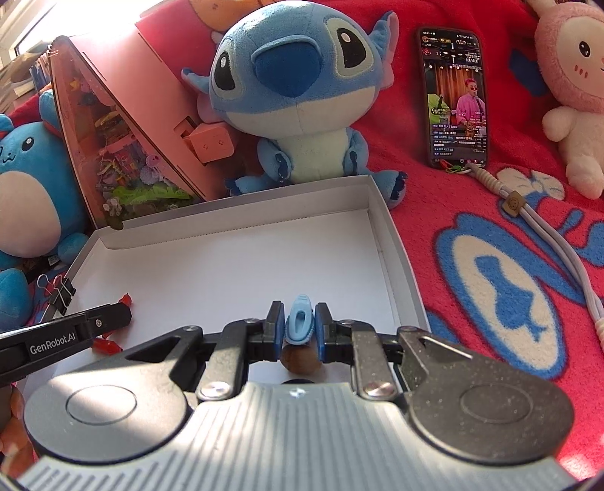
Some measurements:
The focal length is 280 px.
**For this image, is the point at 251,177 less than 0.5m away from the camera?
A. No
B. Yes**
B.

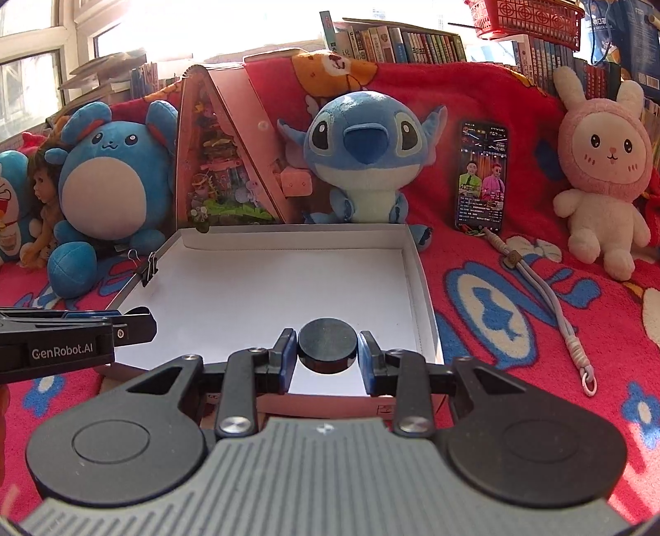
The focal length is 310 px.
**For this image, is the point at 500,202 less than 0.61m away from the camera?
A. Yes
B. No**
A.

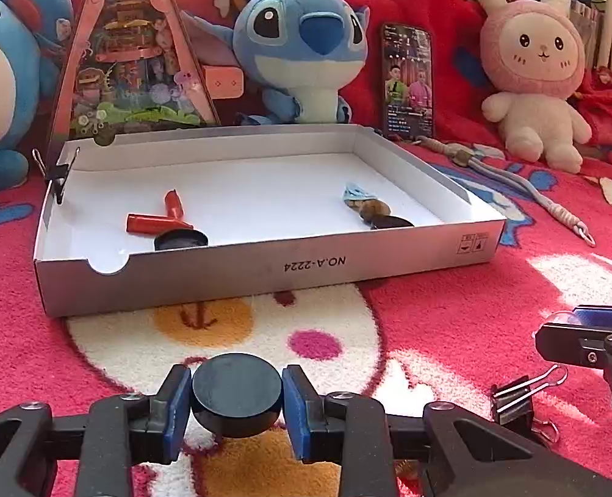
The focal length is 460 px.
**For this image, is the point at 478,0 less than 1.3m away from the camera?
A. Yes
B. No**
A.

